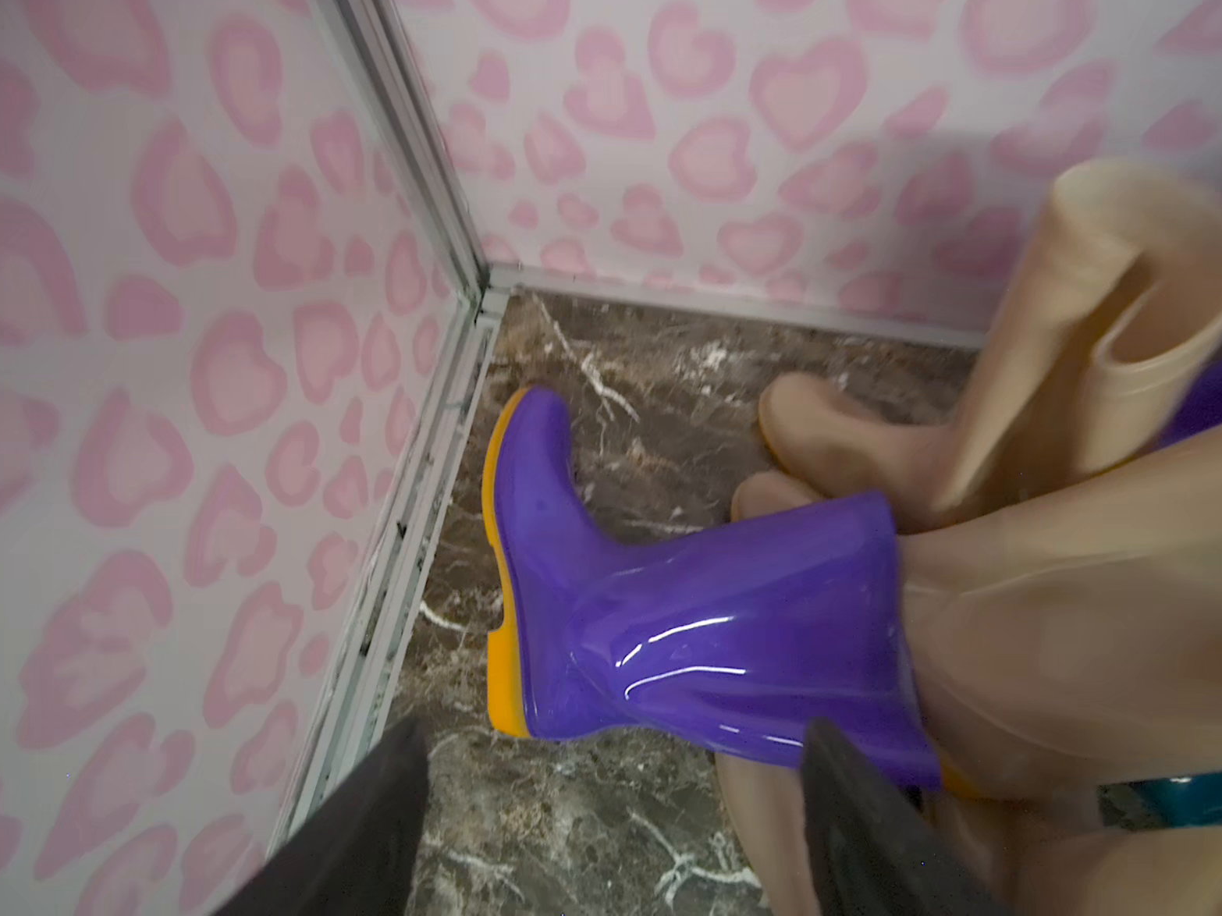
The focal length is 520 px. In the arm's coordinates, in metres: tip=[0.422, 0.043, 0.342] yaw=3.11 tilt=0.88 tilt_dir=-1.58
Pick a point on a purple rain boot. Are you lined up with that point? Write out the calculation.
Purple rain boot: at (724, 634)
Spot straight below the gripper: (623, 706)
Gap right in the image ≈ 0.064 m
Gap up in the image ≈ 0.037 m
Image right, in the arm's axes = (cos(yaw), sin(yaw)) = (cos(3.11), sin(3.11)) = (-1.000, 0.032)
Image up, in the arm's axes = (-sin(yaw), cos(yaw)) = (-0.032, -1.000)
Move = gap right × image right + gap up × image up = 0.064 × (-1.000, 0.032) + 0.037 × (-0.032, -1.000) = (-0.065, -0.035) m
Target = tip + move = (0.422, 0.043) + (-0.065, -0.035) = (0.357, 0.008) m
Distance to move = √((-0.065)² + (-0.035)²) = 0.074 m
Lined up (within 0.02 m)? 0.074 ≥ 0.02, so no
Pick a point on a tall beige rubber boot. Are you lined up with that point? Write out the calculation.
Tall beige rubber boot: at (1140, 625)
Spot straight below the gripper: (623, 706)
Gap right in the image ≈ 0.241 m
Gap up in the image ≈ 0.032 m
Image right, in the arm's axes = (cos(yaw), sin(yaw)) = (cos(3.11), sin(3.11)) = (-1.000, 0.032)
Image up, in the arm's axes = (-sin(yaw), cos(yaw)) = (-0.032, -1.000)
Move = gap right × image right + gap up × image up = 0.241 × (-1.000, 0.032) + 0.032 × (-0.032, -1.000) = (-0.242, -0.024) m
Target = tip + move = (0.422, 0.043) + (-0.242, -0.024) = (0.180, 0.019) m
Distance to move = √((-0.242)² + (-0.024)²) = 0.243 m
Lined up (within 0.02 m)? 0.243 ≥ 0.02, so no
